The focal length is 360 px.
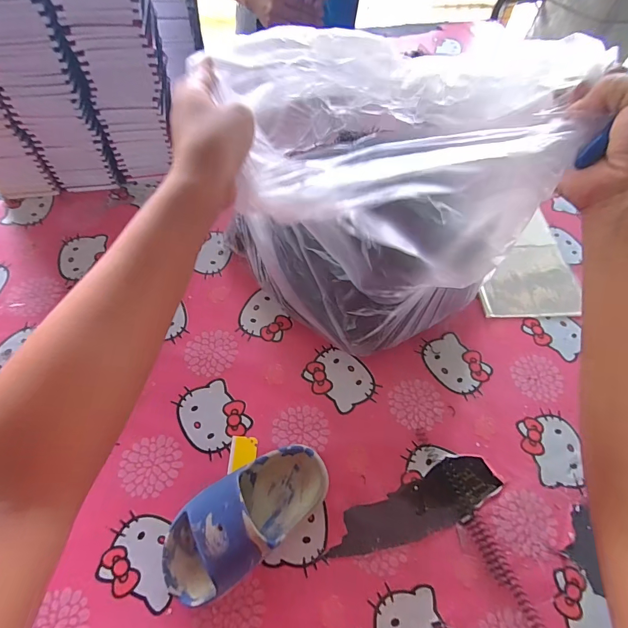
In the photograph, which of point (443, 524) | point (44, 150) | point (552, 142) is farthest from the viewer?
point (44, 150)

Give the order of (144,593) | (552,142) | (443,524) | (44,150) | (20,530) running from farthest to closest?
(44,150)
(443,524)
(144,593)
(552,142)
(20,530)

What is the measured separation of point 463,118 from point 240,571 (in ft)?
1.596

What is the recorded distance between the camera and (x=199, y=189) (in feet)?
0.747

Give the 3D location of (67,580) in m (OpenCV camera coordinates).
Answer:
(-0.240, 0.256, 0.354)

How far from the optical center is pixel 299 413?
44.9 centimetres

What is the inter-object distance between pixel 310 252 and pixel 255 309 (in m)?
0.155

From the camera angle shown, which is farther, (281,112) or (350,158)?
(281,112)

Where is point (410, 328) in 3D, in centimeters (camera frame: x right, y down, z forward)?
(11.0, 1.4, 42.9)

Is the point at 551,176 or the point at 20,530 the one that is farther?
the point at 551,176

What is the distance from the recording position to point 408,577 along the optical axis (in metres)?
0.385

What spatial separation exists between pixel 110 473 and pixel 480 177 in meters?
0.448

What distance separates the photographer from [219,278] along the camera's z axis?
1.724 feet

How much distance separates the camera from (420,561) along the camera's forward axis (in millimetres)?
392

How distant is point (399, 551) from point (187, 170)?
1.349ft

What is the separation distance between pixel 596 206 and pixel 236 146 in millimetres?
243

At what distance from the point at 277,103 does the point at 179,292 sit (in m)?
0.274

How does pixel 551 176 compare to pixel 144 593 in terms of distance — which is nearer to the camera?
pixel 551 176

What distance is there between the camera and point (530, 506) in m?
0.426

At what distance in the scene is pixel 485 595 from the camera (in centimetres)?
38.5

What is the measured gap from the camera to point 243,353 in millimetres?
476

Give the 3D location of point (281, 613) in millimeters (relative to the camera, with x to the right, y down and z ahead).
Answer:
(-32, 283, 362)

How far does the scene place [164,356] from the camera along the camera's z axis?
1.516ft
